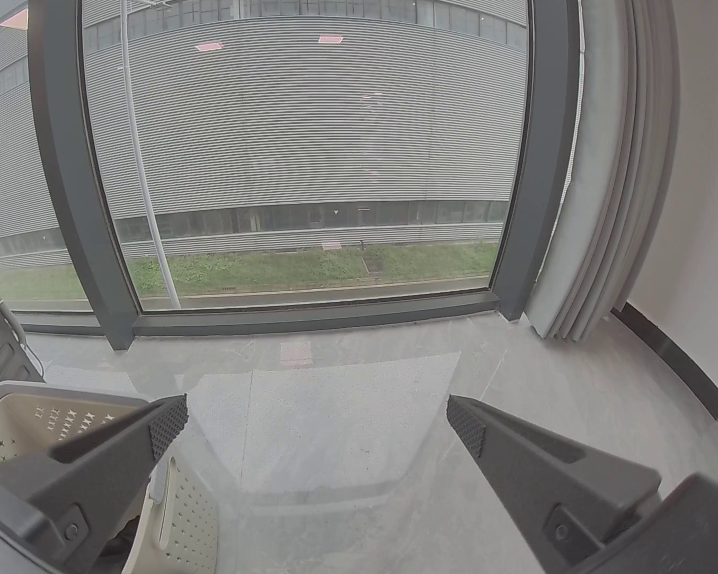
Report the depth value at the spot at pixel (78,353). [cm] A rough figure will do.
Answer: Around 68 cm.
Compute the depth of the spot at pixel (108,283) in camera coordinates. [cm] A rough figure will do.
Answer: Around 66 cm.
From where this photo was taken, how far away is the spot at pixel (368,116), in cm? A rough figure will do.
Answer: Around 71 cm.
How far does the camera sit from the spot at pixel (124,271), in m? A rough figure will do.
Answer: Around 0.74 m.
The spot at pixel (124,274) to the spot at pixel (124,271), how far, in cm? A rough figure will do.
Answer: Around 1 cm.
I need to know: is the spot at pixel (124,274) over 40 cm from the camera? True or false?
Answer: True.
